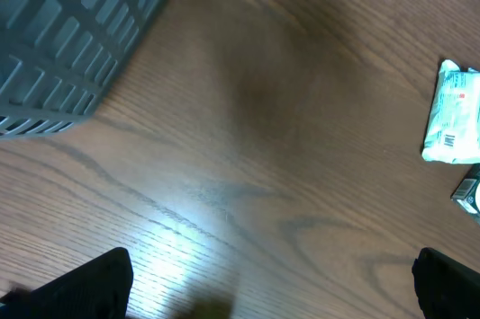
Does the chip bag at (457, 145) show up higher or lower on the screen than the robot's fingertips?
In the camera image, the chip bag at (457, 145) appears higher than the robot's fingertips.
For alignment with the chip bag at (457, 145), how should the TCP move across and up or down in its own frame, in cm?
To center the chip bag at (457, 145) on the tool axis, the gripper moves 22.2 cm right and 6.1 cm down.
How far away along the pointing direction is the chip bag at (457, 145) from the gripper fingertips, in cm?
Roughly 24.8 cm ahead of the tips.
